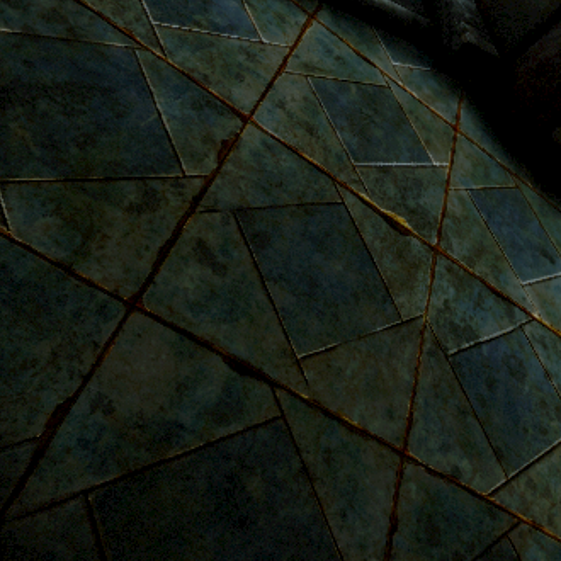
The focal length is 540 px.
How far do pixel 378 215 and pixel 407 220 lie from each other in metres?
0.16

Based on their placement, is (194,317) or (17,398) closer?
(17,398)

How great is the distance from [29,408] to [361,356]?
99 centimetres

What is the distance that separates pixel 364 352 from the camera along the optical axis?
1.82 m

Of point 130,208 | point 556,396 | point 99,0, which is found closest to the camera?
point 130,208

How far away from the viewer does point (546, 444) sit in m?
2.03

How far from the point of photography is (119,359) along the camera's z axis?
1.42m

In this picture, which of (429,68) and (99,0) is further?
(429,68)

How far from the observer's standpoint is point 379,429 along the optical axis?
170 cm

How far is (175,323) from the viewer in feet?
5.05

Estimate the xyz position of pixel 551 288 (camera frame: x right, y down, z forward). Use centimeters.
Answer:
(134, 4, 258)

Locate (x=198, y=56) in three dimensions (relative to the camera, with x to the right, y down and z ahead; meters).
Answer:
(-0.31, -0.85, 2.12)

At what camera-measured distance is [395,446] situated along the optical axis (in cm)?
169

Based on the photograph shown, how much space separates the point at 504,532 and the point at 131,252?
1.48 m

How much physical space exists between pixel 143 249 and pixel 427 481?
1.13 meters

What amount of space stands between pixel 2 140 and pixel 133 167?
35 centimetres

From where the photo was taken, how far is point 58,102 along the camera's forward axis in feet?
5.61

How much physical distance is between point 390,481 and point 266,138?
130 cm

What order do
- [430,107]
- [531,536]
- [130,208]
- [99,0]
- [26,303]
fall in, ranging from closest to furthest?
[26,303], [130,208], [531,536], [99,0], [430,107]

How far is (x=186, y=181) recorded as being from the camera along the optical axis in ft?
5.91

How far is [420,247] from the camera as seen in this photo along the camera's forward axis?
2230mm

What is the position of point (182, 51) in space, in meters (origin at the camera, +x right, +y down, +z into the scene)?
(-0.36, -0.86, 2.09)

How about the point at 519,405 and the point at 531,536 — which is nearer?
the point at 531,536
